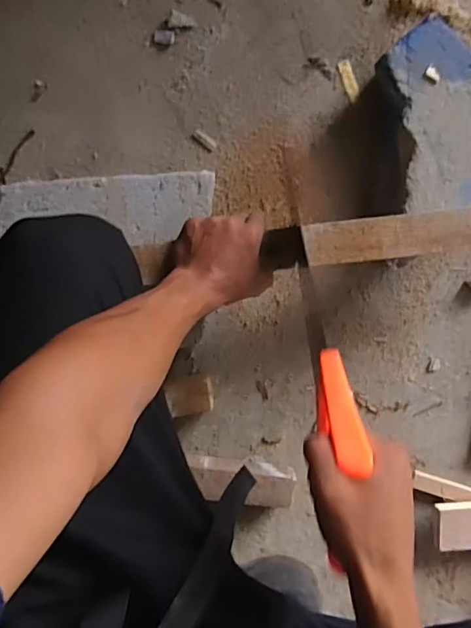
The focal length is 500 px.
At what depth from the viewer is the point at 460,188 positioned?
57.4cm

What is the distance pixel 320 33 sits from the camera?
0.631 meters

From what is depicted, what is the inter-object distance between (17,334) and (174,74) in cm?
41.2

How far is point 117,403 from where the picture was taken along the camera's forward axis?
0.301m

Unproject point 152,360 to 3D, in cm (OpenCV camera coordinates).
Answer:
(-5.9, 3.3, 35.5)

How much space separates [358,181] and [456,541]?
1.558 feet

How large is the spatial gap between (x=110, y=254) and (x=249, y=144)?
28.7 cm

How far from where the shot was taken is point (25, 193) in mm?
565

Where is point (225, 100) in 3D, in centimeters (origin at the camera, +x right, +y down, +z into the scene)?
(-1.3, -27.2, 63.3)

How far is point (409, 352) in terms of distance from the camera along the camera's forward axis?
0.660 metres

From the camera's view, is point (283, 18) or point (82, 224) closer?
point (82, 224)

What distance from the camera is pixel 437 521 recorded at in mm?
640

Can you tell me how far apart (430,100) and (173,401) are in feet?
1.519

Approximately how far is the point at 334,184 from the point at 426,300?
195 millimetres

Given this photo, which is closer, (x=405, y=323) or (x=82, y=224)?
(x=82, y=224)

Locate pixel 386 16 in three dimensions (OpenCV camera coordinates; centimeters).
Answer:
(19.3, -37.9, 63.2)

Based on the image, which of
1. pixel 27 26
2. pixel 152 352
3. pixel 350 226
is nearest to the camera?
pixel 152 352

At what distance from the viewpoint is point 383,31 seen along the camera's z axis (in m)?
0.637

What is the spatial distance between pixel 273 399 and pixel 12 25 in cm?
57.5

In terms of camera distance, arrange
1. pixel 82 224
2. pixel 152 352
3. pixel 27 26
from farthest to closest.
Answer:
pixel 27 26, pixel 82 224, pixel 152 352

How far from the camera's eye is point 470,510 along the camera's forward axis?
2.069ft

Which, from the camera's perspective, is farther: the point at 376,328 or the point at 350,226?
the point at 376,328

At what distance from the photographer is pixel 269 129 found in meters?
0.633
